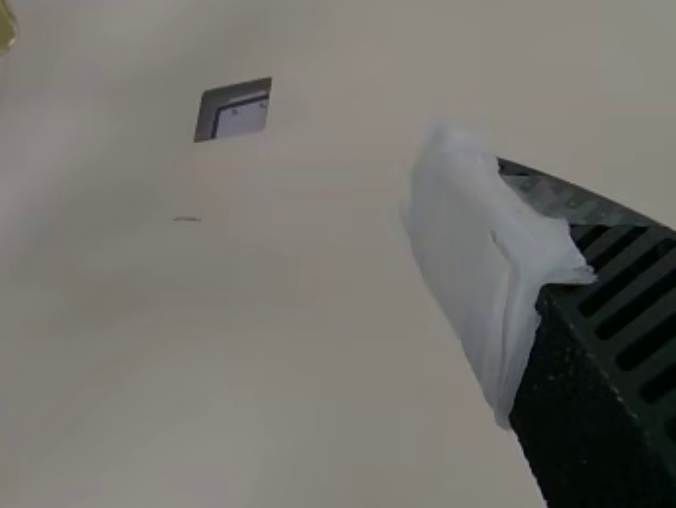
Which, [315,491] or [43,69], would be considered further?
[43,69]

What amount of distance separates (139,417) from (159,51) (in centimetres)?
31.9

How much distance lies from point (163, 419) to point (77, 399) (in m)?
0.072

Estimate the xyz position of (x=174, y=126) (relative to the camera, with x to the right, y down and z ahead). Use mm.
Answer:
(-130, -102, 596)

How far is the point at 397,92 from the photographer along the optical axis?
53.7 cm

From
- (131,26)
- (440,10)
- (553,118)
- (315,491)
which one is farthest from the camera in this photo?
(131,26)

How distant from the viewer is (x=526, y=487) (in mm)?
405

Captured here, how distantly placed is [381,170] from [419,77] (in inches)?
2.99

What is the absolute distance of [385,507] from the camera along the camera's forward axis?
42.2 centimetres

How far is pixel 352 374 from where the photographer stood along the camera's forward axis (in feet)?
1.509

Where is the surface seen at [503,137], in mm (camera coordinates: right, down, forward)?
(102, -73, 495)

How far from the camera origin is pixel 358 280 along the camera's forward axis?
19.09 inches

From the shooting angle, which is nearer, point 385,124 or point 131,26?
point 385,124

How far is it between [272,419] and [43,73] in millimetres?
422

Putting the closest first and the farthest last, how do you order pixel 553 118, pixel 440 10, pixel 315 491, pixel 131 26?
pixel 315 491 < pixel 553 118 < pixel 440 10 < pixel 131 26

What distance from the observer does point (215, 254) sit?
52.9cm

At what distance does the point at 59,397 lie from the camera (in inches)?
20.43

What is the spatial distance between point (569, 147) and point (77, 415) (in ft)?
1.175

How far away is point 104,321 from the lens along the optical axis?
53.5 cm

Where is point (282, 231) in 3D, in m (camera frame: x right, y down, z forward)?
(-0.038, -0.015, 0.520)

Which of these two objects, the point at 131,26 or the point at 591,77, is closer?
the point at 591,77

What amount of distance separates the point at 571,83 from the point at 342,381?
0.234 meters

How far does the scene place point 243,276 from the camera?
1.685 feet
